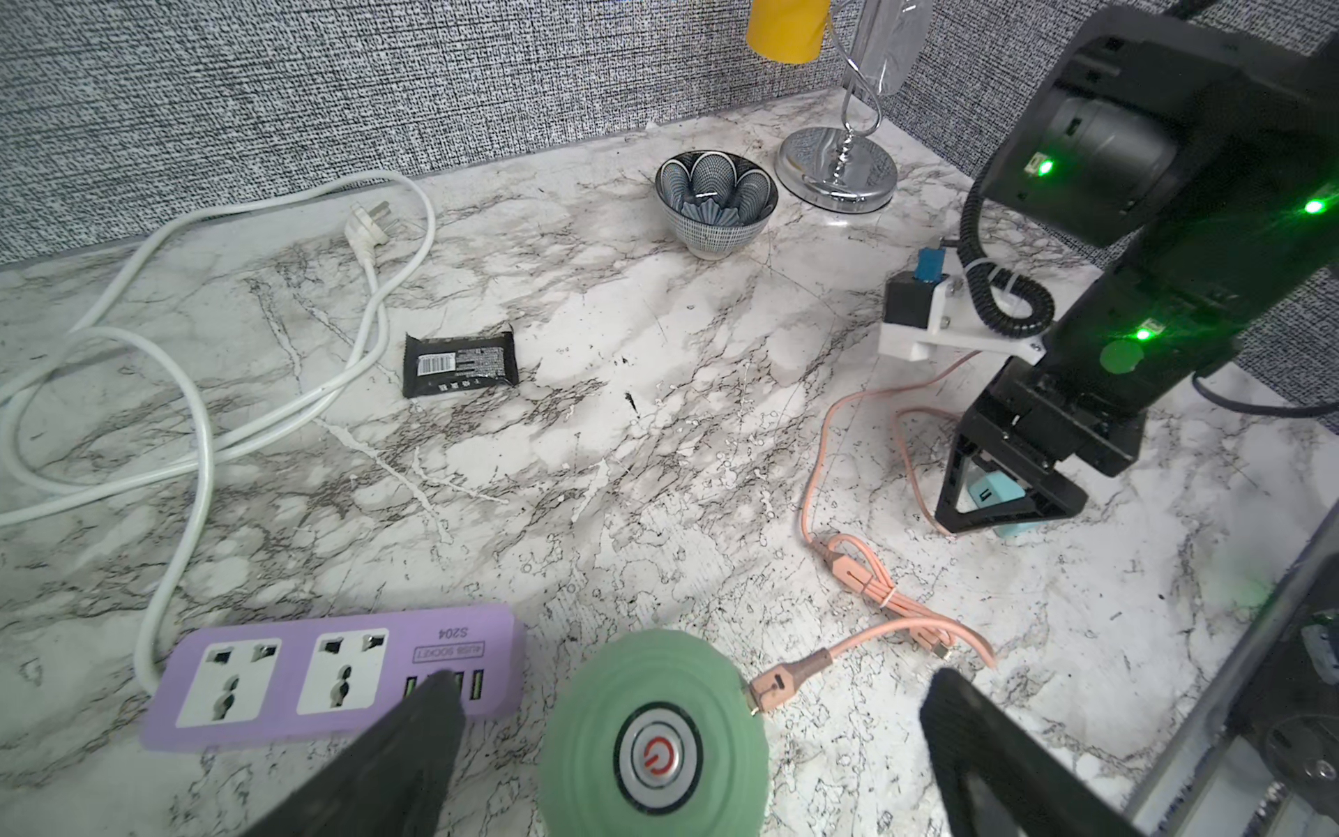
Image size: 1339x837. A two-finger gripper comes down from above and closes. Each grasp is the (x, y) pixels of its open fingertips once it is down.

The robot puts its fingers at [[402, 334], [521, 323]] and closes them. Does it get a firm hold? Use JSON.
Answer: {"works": false, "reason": "misses"}

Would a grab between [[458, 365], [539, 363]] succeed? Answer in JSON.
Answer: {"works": false, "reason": "finger_hits_object"}

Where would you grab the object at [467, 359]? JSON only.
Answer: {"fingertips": [[400, 376], [527, 360]]}

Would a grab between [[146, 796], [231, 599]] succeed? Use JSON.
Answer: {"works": false, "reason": "off_balance"}

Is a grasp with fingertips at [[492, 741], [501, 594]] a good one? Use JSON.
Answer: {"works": false, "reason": "off_balance"}

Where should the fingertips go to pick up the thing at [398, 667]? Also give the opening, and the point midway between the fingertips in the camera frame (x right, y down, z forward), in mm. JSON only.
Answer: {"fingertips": [[348, 763], [384, 603]], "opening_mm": 69, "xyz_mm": [-163, 121, 240]}

